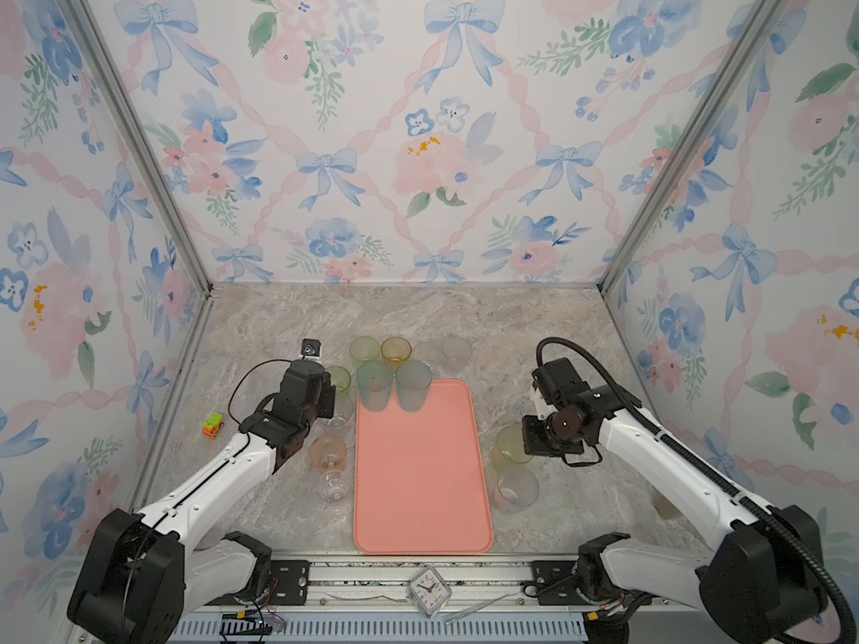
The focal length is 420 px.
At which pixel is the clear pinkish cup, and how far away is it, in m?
(515, 490), 0.854 m
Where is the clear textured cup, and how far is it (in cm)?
(458, 348), 100.9 cm
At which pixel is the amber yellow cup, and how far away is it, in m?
(402, 348), 1.037 m
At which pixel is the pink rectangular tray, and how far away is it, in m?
(418, 487), 0.860 m
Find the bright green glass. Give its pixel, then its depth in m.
(340, 375), 0.965 m
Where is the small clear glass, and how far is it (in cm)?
(333, 485), 86.9 cm
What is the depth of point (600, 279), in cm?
128.1
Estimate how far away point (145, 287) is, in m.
0.98
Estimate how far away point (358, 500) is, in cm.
84.6
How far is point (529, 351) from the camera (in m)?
1.10
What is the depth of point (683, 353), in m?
0.97
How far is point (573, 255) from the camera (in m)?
1.21
